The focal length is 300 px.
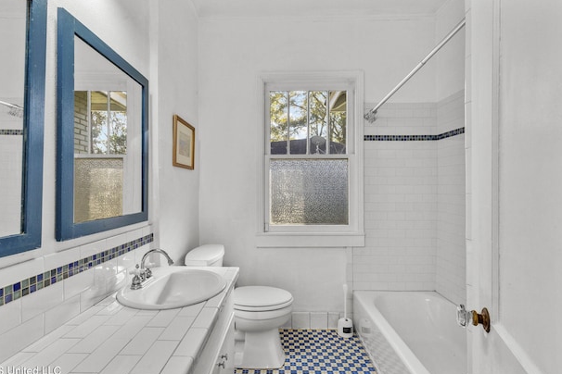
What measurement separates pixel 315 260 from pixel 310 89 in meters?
1.47

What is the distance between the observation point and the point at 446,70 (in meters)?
2.42

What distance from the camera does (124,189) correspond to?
148 cm

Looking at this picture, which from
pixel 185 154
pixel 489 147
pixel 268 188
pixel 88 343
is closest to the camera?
pixel 489 147

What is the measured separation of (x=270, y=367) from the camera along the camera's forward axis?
199cm

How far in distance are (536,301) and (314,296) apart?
7.01ft

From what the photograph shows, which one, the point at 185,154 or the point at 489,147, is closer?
the point at 489,147

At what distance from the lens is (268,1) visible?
237cm

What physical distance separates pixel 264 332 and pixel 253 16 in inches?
98.2

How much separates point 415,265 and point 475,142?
1998mm

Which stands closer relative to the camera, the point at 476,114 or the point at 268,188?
the point at 476,114

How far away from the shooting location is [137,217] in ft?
5.16

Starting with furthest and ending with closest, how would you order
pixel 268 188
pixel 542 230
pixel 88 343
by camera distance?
pixel 268 188 → pixel 88 343 → pixel 542 230

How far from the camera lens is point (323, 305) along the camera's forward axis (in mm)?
2555

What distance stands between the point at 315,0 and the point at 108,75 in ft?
5.65

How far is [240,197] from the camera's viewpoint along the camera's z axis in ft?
8.42

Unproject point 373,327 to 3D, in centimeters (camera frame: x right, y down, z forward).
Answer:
(61, 94, 202)

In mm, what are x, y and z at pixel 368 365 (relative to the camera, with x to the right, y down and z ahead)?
(587, 1201, 2032)

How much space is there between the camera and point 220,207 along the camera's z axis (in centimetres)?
256

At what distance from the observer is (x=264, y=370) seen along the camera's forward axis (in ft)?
6.48

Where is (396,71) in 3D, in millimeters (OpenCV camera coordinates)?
(968, -969, 2579)

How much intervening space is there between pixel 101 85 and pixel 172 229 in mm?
966
